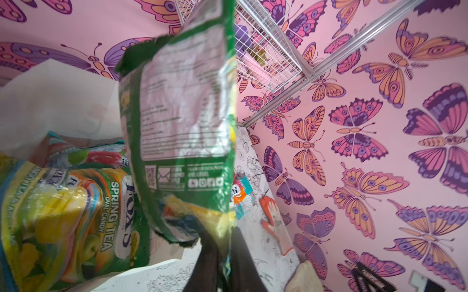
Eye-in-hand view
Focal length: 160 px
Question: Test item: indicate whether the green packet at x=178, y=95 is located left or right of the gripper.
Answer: Left.

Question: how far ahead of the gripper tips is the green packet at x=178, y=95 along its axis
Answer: 1.4 cm.

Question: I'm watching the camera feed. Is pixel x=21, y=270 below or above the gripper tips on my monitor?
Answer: Below.

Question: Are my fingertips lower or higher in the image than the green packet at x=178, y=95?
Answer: Lower.

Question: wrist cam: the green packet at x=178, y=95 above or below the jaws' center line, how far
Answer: 7.2 cm up.

